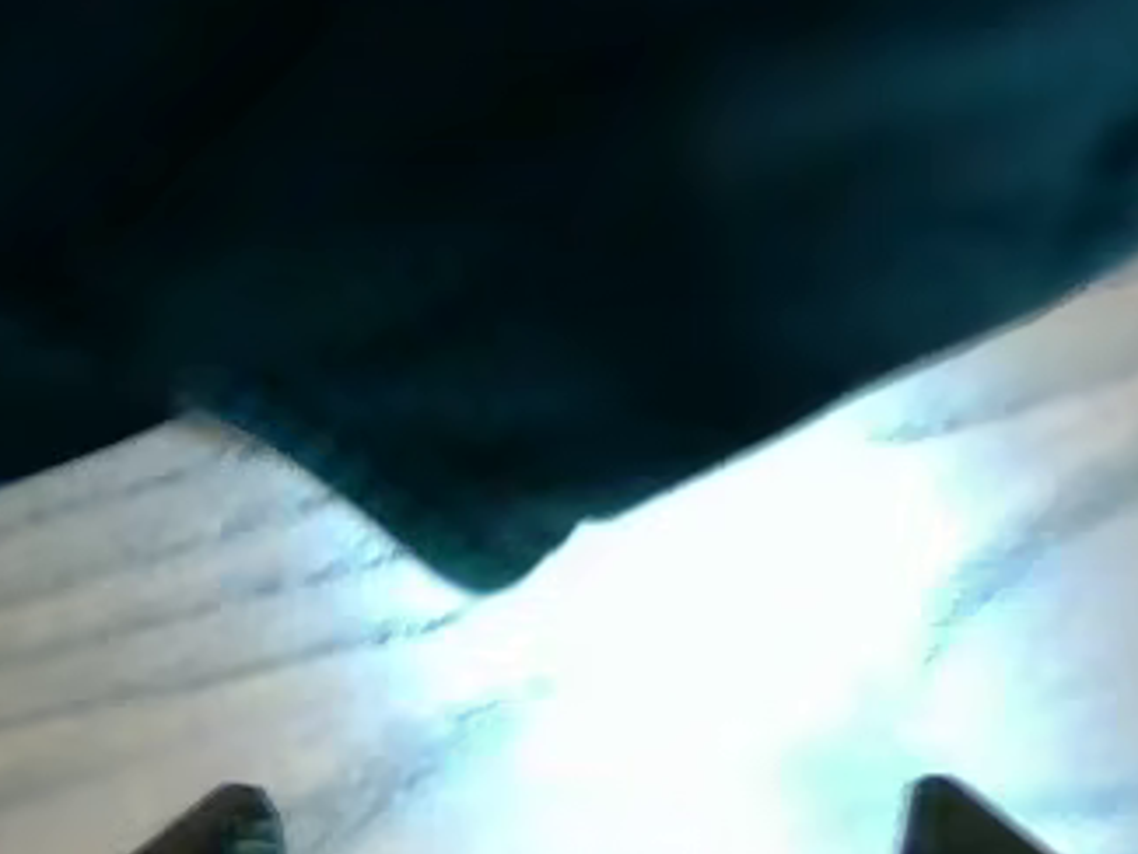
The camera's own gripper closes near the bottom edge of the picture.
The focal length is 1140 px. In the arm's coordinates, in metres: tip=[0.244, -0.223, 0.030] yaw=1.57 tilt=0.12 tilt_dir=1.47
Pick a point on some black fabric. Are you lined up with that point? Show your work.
Black fabric: at (474, 138)
Spot straight below the gripper: (518, 576)
Offset right in the picture ≈ -0.004 m
Offset up in the picture ≈ 0.049 m
Picture right, in the arm's axes = (cos(yaw), sin(yaw)) = (cos(1.57), sin(1.57)) = (0.001, 1.000)
Picture up, in the arm's axes = (-sin(yaw), cos(yaw)) = (-1.000, 0.001)
Move = offset right * picture right + offset up * picture up = -0.004 * (0.001, 1.000) + 0.049 * (-1.000, 0.001) = (-0.049, -0.004) m
New position = tip + move = (0.244, -0.223) + (-0.049, -0.004) = (0.195, -0.227) m
Length of the move = sqrt((-0.049)^2 + (-0.004)^2) = 0.049 m
Lined up (within 0.02 m)? 0.049 >= 0.02, so no
